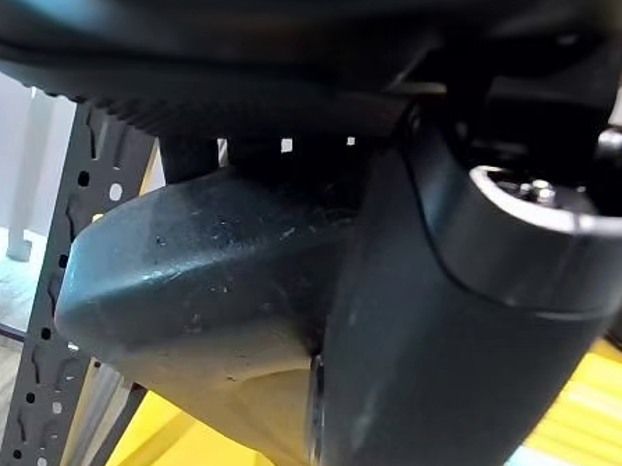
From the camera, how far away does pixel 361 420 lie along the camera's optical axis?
0.080 metres

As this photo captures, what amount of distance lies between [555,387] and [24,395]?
0.430 meters

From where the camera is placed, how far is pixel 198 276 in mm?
85

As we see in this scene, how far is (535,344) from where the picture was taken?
0.062 m

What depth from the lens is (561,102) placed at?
56 millimetres

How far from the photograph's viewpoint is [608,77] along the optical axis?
55 millimetres

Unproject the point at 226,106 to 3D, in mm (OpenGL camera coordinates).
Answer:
(-14, 20, -66)

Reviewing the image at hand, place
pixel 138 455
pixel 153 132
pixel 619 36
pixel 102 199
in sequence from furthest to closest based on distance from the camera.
pixel 138 455 → pixel 102 199 → pixel 153 132 → pixel 619 36

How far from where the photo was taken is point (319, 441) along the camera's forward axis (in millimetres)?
100

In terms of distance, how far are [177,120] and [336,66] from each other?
0.033 meters

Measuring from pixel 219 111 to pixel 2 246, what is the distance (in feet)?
4.398

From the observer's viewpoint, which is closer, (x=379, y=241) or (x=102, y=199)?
(x=379, y=241)

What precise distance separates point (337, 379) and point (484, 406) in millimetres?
26

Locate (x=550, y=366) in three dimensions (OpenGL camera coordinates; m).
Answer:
(0.034, -0.019, -0.064)

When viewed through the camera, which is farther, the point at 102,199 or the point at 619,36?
the point at 102,199

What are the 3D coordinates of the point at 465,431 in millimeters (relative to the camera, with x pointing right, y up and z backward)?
(26, -33, -74)

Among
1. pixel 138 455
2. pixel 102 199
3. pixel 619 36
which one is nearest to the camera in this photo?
pixel 619 36

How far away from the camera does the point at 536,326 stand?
61 millimetres

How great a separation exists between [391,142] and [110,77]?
1.69 inches

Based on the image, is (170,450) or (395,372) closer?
(395,372)

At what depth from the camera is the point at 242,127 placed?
7.6 cm

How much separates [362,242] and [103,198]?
27.5cm

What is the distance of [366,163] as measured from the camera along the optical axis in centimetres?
8.1
